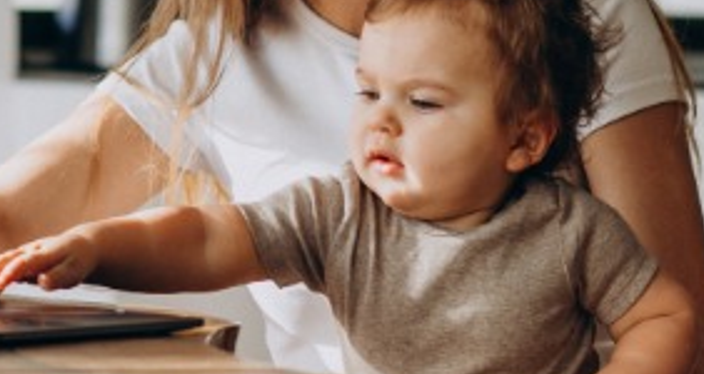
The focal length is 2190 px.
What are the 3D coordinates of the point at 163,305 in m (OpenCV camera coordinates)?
(-0.23, 0.14, 2.66)

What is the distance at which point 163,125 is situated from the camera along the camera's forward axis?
1.90 m

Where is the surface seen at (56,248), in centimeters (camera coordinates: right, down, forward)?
(-19, 4, 137)

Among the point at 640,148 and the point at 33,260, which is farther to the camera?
the point at 640,148

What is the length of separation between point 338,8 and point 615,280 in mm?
453

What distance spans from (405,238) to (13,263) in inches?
12.0

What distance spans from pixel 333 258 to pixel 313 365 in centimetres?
29

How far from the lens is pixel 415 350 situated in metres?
1.51

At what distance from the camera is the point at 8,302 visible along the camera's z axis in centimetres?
145

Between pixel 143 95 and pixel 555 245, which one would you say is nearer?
pixel 555 245

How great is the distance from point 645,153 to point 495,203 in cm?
16

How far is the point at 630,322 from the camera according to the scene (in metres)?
1.49

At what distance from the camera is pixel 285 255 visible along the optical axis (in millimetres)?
1530

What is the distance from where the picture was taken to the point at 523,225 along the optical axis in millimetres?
1520

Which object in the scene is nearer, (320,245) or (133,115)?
(320,245)

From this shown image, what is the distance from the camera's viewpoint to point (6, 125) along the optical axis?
295 centimetres

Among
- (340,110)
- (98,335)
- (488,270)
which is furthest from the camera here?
(340,110)

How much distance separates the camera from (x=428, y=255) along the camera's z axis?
1.51 meters

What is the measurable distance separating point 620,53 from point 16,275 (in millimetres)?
538

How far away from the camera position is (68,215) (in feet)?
5.96

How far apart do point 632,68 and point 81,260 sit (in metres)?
0.49

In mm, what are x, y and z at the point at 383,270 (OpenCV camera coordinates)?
(22, 58, 1524)

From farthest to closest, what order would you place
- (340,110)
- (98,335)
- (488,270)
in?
(340,110)
(488,270)
(98,335)
